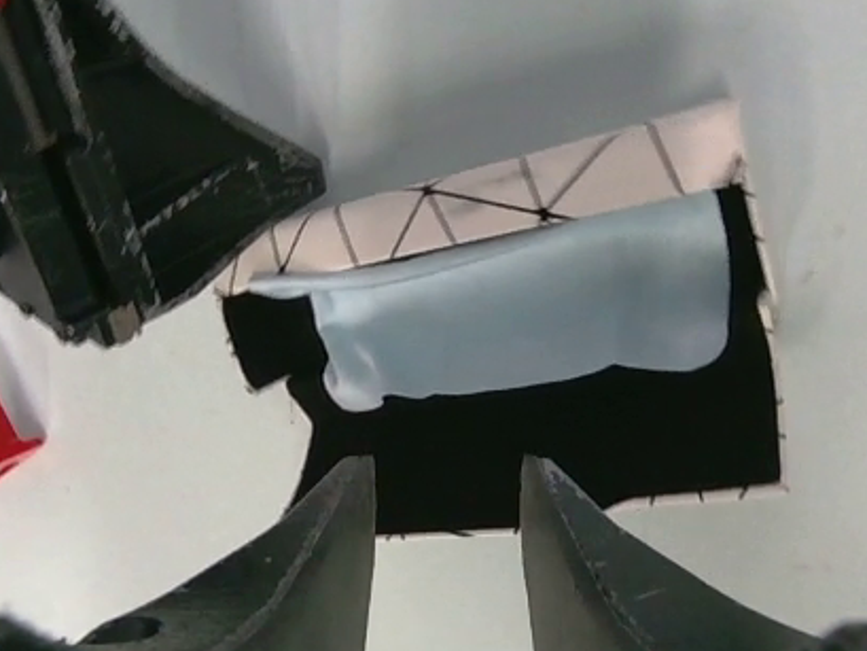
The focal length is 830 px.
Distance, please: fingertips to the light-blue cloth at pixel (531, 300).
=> 10.4 centimetres
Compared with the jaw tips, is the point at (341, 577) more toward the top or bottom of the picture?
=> bottom
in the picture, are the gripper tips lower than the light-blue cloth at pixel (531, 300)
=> yes
